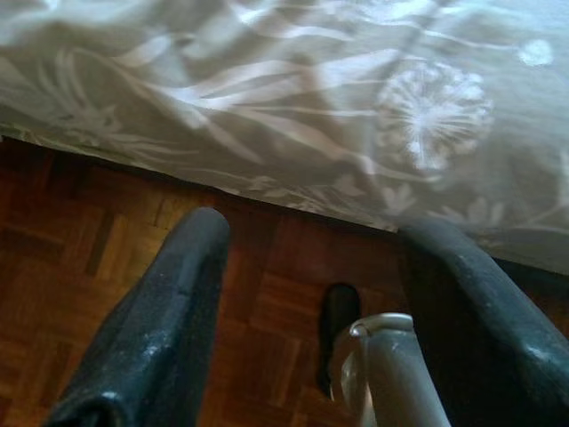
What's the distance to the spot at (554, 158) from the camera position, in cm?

Its depth is about 25.6 centimetres.

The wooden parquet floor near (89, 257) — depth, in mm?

Around 696 millimetres.

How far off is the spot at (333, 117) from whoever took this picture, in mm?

Roughly 259 millimetres from the viewpoint.

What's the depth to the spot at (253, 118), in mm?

That's 266 millimetres.

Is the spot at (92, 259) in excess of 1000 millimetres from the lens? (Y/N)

N

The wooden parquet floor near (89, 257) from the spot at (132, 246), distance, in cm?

Roughly 8.7 centimetres in a straight line.

